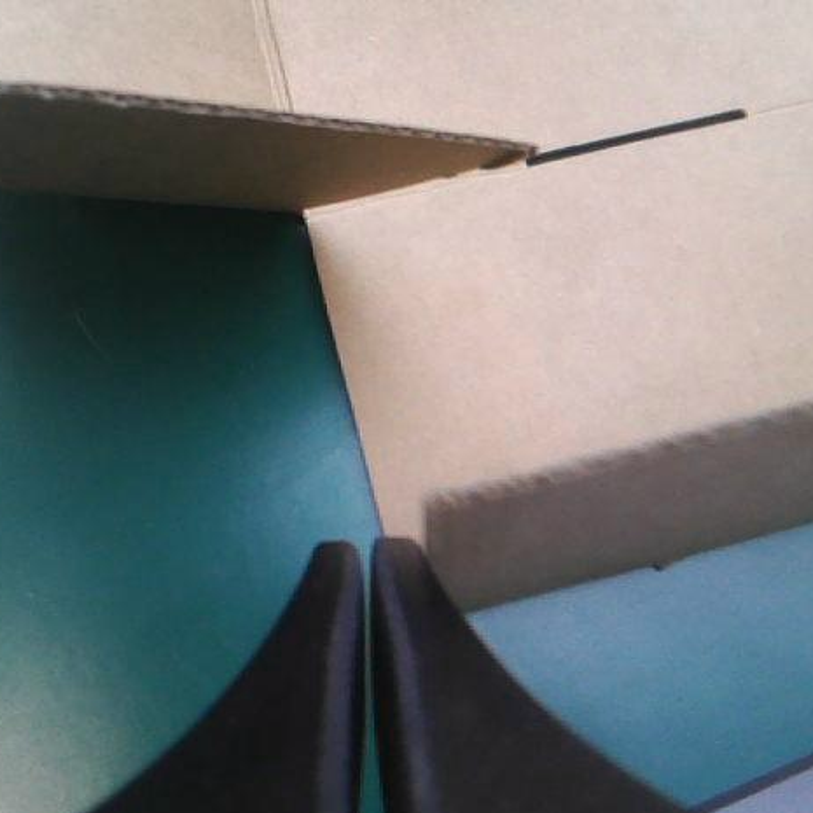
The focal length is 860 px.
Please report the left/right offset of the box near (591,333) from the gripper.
Looks like 2.2 inches right.
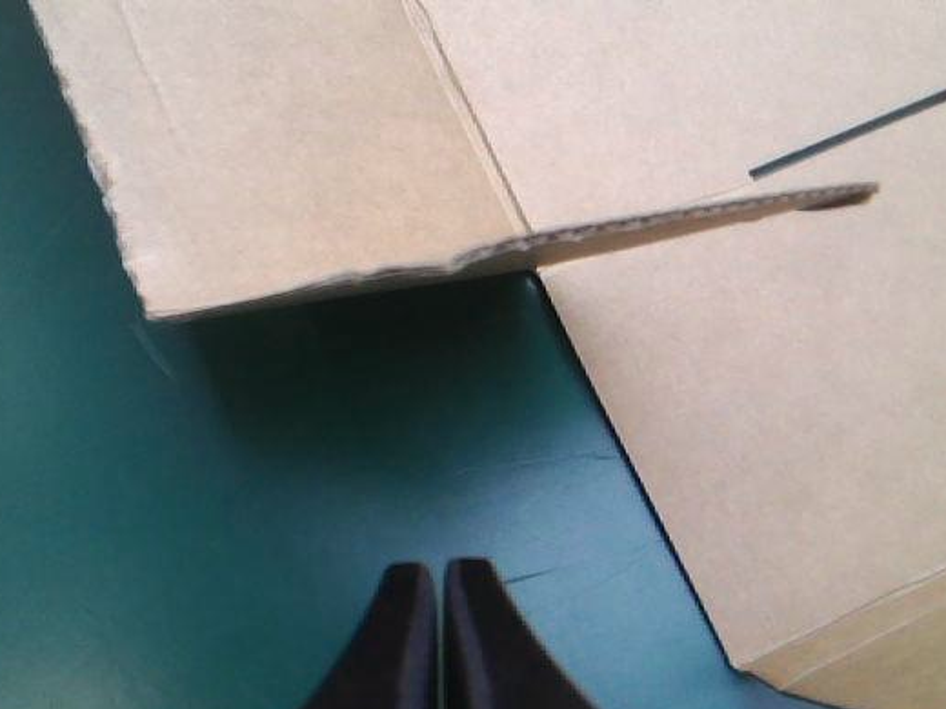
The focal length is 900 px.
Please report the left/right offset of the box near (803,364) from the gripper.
Looks like 3.4 inches right.
